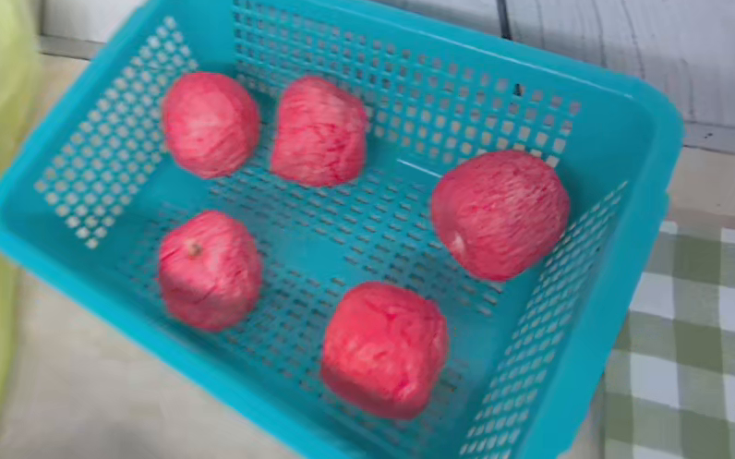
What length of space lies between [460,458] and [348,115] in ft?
0.675

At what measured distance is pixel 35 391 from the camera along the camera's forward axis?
15.81 inches

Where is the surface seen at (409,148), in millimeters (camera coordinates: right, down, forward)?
(25, -55, 472)

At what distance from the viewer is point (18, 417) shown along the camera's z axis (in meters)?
0.393

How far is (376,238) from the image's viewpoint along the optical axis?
1.479ft

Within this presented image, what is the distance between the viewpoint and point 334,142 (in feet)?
1.377

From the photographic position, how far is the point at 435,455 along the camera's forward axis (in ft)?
1.287

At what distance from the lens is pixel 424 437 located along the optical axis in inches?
15.67

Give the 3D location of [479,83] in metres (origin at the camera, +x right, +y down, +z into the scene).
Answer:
(0.064, -0.085, 0.414)

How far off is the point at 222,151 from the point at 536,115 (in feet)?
0.664

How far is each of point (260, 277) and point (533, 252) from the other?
0.164 metres

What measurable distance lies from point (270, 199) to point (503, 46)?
0.183 meters

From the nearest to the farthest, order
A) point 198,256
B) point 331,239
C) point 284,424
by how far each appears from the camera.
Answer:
point 284,424 → point 198,256 → point 331,239

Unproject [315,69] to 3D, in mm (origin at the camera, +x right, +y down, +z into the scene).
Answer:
(-41, -108, 453)

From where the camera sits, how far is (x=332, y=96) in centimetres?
42.5

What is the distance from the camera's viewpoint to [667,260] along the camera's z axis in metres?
0.433

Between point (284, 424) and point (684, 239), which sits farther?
point (684, 239)

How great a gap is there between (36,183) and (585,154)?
1.134ft

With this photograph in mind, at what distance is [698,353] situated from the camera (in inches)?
16.24

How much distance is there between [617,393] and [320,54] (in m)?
0.265

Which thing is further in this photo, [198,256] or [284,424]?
[198,256]

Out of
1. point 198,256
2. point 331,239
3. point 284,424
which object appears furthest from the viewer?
point 331,239

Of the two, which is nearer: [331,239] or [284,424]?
[284,424]
